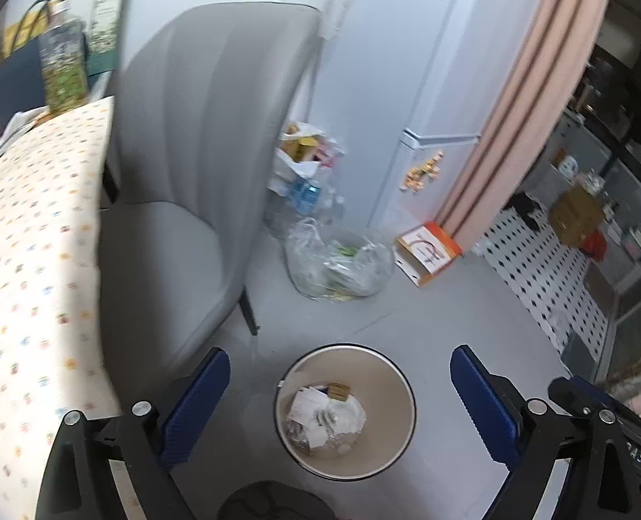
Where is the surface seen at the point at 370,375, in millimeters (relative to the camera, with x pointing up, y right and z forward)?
(-233, 99, 531)

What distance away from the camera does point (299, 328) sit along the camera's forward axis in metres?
0.94

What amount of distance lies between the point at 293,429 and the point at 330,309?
503 mm

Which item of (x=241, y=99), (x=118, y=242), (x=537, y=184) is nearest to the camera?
(x=241, y=99)

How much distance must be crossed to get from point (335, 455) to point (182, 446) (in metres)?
0.60

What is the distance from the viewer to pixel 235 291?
0.51 m

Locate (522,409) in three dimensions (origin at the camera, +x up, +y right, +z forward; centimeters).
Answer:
(-4.5, 6.0, 6.0)

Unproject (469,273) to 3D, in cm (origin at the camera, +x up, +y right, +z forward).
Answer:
(-6.3, 71.8, 124.2)

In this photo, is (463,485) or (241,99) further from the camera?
(463,485)

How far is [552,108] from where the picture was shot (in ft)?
2.07

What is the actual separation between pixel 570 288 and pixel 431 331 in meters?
1.29

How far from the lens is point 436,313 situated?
1066 mm

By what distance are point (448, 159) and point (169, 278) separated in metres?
0.95

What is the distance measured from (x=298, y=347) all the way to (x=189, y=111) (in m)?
0.75

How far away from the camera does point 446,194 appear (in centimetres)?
114.4

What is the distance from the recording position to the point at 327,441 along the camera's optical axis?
54.7 centimetres

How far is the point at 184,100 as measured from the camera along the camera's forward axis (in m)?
0.45

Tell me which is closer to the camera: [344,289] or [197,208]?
[197,208]

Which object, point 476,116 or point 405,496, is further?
point 476,116

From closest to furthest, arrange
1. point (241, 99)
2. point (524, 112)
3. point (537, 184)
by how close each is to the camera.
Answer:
1. point (241, 99)
2. point (524, 112)
3. point (537, 184)

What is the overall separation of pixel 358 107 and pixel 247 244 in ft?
2.21

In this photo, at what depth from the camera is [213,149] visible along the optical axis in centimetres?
46.8

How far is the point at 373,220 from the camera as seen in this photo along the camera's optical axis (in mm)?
1007
